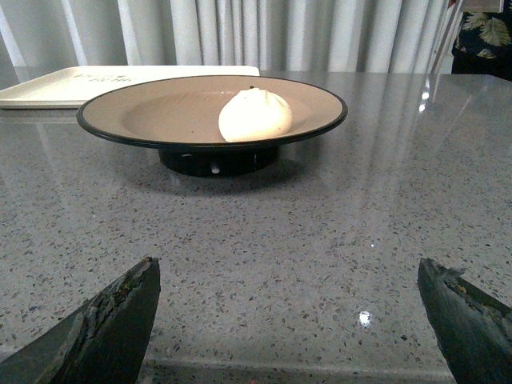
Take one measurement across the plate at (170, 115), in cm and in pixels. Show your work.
Real size ≈ 19.4 cm
Edge pixels: (83, 127), (347, 110)
Apparent size = √((347 − 83)² + (127 − 110)²) = 265 px
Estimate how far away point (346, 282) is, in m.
0.160
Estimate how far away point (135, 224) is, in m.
0.202
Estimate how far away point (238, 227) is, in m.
0.200
